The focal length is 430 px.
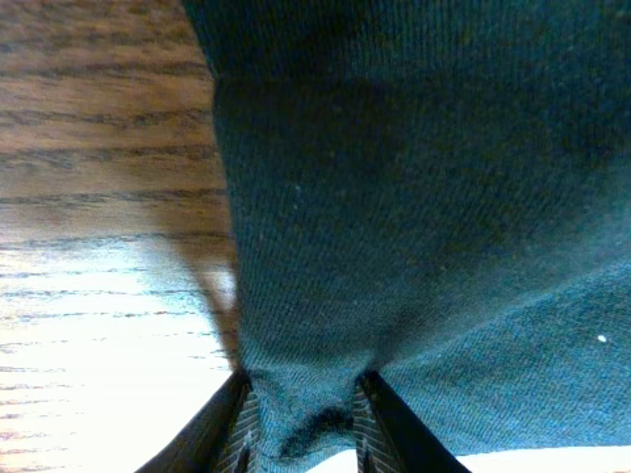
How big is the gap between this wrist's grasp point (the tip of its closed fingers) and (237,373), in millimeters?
18

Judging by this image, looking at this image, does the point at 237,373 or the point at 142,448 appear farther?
the point at 142,448

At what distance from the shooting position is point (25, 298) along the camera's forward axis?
71mm

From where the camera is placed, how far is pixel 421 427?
66 millimetres

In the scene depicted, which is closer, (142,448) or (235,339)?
(235,339)

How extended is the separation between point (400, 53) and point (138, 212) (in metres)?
0.044

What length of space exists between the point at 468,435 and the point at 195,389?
0.074 m

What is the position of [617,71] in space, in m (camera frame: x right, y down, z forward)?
(0.041, -0.022, 0.057)

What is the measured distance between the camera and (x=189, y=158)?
0.060 meters

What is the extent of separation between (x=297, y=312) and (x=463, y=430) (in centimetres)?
6.8

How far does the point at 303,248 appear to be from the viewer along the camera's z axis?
0.223 ft

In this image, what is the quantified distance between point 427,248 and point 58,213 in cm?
5.7

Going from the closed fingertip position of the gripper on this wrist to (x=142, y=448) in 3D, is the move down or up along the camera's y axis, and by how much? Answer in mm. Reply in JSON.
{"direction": "down", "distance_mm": 20}

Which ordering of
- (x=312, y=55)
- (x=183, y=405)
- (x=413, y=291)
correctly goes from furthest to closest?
(x=183, y=405), (x=413, y=291), (x=312, y=55)

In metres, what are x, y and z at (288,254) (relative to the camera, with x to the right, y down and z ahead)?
(-0.004, 0.003, 0.069)

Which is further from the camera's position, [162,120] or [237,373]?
[237,373]

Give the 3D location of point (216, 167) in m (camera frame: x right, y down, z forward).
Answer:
(-0.014, -0.010, 0.062)

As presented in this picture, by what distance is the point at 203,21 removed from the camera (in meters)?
0.050

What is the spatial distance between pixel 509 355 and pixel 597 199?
0.045 m

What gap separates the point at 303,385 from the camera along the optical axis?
89 mm

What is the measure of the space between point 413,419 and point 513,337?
0.123ft

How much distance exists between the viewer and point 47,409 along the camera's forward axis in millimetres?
91

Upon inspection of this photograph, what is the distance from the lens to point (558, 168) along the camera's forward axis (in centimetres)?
6.3

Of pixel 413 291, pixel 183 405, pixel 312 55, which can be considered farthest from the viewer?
pixel 183 405

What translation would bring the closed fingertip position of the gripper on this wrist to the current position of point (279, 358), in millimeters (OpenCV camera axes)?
(-5, -11, -13)

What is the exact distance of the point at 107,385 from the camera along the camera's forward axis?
89 millimetres

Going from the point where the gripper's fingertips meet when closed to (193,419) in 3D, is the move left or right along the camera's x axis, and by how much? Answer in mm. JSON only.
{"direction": "left", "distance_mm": 17}
